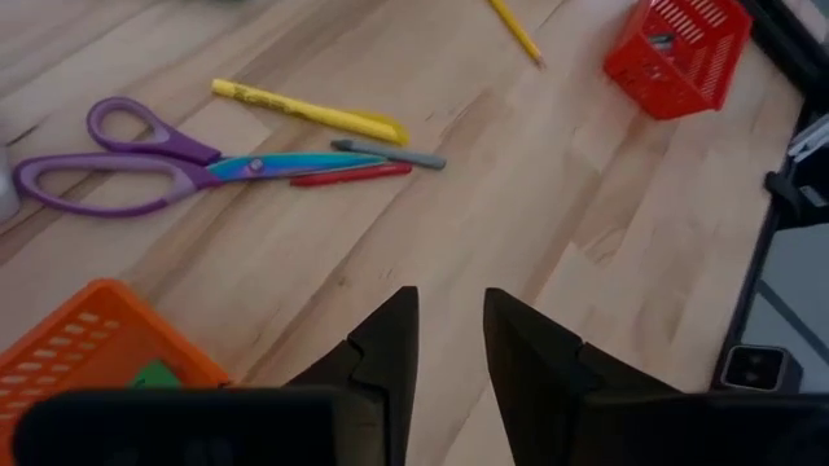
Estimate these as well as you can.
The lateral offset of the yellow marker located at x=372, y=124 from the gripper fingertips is 1.7 inches left.
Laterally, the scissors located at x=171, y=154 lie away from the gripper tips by 6.3 inches left.
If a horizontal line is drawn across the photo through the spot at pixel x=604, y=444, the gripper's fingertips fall above it.
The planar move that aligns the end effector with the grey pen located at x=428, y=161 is 0.1 inches left and 0.0 inches up.
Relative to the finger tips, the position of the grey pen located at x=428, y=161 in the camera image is higher.
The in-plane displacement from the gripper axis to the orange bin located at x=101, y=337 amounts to 7.0 inches left and 2.7 inches down.
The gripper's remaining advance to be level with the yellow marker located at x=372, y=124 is 8.6 inches.
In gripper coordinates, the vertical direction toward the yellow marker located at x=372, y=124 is up.
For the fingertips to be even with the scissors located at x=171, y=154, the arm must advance 6.3 inches.
